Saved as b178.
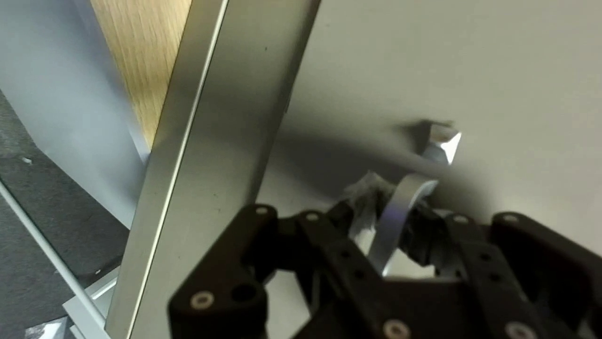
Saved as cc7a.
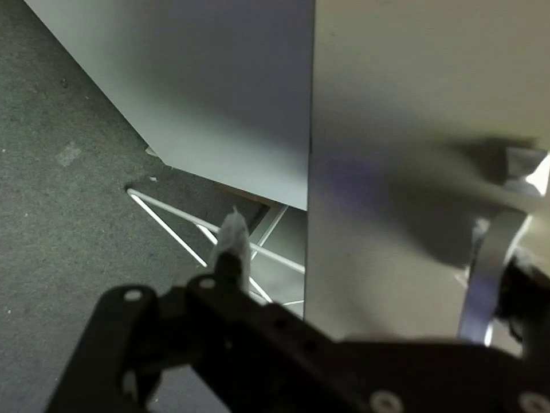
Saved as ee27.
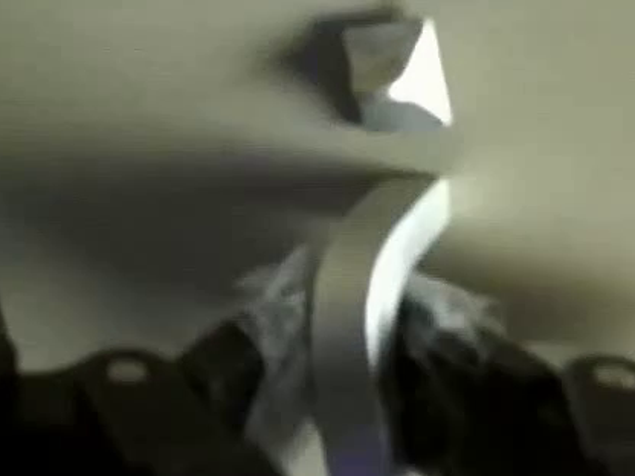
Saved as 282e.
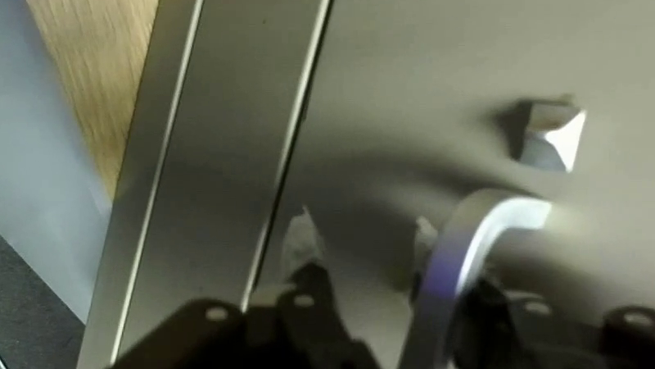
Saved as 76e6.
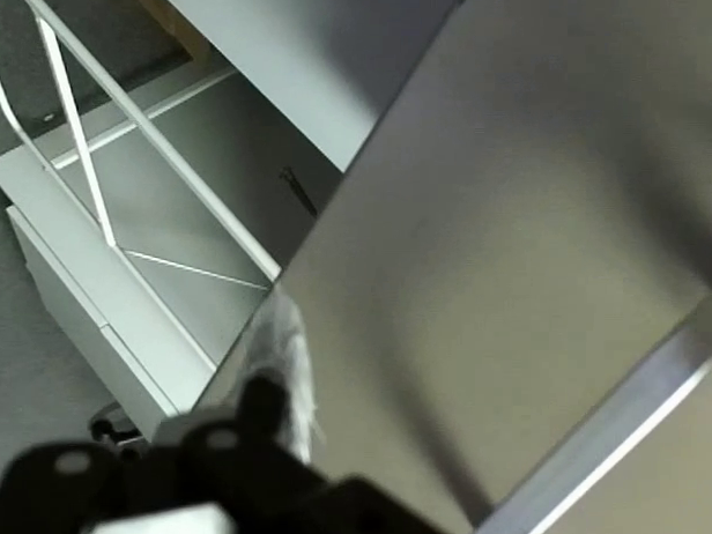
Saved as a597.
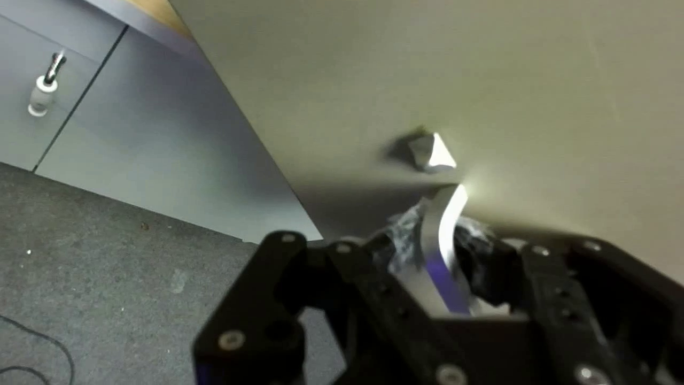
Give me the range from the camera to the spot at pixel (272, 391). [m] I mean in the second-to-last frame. That's 0.130 m.
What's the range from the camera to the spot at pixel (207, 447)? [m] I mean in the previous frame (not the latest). Approximately 0.112 m.
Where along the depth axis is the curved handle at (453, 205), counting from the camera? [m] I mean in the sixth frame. About 0.145 m from the camera.
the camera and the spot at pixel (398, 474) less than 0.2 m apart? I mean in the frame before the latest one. nope
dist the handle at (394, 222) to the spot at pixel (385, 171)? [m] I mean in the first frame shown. Looks like 0.046 m.
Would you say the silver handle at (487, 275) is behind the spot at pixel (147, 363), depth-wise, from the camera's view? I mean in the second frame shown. yep
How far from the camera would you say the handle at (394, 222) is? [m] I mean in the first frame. It's about 0.139 m away.
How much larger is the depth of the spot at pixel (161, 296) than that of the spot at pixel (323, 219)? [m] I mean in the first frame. 0.172 m farther.
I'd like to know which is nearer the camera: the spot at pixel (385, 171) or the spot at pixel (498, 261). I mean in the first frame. The spot at pixel (498, 261), I think.
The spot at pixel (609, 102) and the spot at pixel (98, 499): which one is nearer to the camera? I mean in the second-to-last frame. The spot at pixel (98, 499).
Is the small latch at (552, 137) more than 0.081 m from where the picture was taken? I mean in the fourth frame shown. yep
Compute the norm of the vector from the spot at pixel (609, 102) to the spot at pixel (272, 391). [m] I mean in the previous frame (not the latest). It comes to 0.125 m.
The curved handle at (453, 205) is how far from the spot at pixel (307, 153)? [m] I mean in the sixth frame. Approximately 0.064 m.
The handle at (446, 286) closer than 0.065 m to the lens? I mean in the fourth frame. nope
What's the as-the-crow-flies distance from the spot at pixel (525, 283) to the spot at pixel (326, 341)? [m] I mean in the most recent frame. About 0.057 m apart.
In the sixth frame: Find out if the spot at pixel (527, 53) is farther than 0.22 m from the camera nope
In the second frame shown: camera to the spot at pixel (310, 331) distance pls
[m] Somewhere near 0.089 m.
